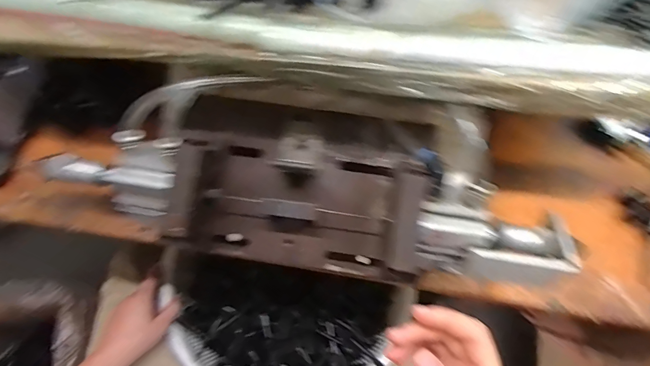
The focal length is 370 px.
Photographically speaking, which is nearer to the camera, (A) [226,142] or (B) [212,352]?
(A) [226,142]

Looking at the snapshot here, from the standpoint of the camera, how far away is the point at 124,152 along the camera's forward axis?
0.297 meters

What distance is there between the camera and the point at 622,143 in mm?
387

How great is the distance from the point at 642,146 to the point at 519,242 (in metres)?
0.212

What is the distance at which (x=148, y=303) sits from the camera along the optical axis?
471 mm

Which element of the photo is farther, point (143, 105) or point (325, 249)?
point (325, 249)

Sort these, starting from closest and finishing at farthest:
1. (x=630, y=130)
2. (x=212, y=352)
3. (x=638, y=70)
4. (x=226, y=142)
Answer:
(x=638, y=70) < (x=226, y=142) < (x=630, y=130) < (x=212, y=352)

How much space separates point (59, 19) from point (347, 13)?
0.705 ft

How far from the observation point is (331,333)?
1.592 ft

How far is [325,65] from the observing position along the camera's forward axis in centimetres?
26.3

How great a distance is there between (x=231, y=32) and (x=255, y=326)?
0.359 m

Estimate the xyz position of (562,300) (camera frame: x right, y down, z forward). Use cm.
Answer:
(22.5, 11.1, 35.1)

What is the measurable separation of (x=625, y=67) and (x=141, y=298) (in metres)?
0.547

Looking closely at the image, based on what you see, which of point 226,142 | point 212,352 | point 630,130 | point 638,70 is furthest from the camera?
point 212,352

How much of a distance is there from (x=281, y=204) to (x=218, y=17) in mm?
152

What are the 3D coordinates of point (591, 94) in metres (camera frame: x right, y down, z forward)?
(0.188, -0.063, 0.262)

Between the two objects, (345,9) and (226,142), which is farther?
(226,142)

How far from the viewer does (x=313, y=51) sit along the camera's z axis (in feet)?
0.873

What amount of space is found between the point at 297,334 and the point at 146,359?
18.8cm

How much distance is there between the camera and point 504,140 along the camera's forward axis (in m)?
0.397

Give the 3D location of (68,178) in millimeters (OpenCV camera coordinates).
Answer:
(-228, -4, 329)

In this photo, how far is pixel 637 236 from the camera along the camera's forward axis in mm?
364

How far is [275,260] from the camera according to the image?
34.8 cm
